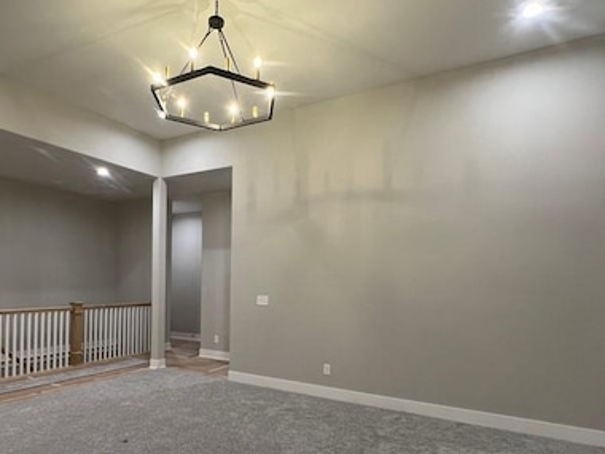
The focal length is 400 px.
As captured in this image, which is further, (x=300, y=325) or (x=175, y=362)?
(x=175, y=362)

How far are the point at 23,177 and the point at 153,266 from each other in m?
2.75

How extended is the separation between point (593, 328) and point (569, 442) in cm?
97

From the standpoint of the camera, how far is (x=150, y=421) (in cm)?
333

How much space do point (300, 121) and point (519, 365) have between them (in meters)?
3.47

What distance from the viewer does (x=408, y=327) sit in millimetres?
4206

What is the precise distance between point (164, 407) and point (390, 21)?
159 inches

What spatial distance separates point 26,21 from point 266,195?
2934 millimetres

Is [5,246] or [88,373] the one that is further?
[5,246]

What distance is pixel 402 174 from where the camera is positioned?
4.49 meters

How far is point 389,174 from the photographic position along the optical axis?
14.9 ft

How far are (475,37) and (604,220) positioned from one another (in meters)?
1.86

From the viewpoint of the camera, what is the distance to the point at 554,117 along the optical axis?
402cm

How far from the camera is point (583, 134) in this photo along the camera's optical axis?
391 cm

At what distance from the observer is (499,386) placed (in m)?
3.78

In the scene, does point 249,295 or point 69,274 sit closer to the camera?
point 249,295

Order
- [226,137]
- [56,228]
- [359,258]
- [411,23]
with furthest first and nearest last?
[56,228], [226,137], [359,258], [411,23]

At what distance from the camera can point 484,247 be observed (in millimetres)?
4048

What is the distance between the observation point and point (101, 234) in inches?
302

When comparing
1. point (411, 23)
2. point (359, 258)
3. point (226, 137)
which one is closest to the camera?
point (411, 23)

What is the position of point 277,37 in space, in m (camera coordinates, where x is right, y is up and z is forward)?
(-0.26, 1.56, 3.66)

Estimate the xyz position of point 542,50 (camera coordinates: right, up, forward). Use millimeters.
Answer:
(2026, 1478, 4146)

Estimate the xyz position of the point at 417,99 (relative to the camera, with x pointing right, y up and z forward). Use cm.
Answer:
(111, 124, 454)
